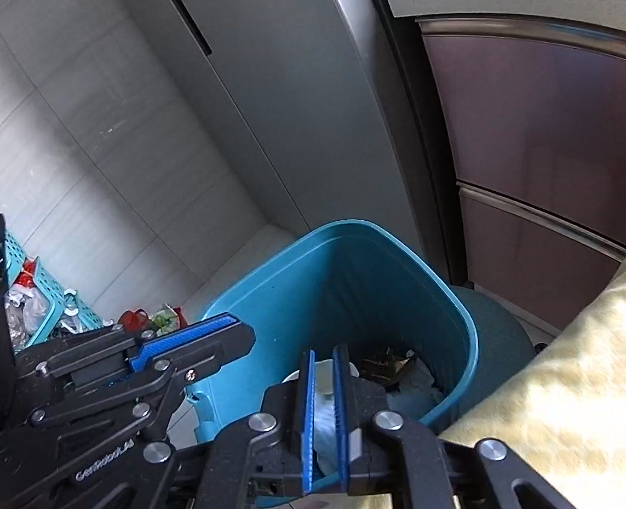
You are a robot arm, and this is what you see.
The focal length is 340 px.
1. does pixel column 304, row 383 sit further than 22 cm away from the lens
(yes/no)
no
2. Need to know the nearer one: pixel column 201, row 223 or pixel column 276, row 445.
pixel column 276, row 445
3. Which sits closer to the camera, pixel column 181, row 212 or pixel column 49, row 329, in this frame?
pixel column 49, row 329
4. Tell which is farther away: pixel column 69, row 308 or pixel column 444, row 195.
pixel column 69, row 308
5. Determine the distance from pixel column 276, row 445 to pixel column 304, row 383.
approx. 2.7 cm
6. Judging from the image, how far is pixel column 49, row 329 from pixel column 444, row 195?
approx. 123.8 cm
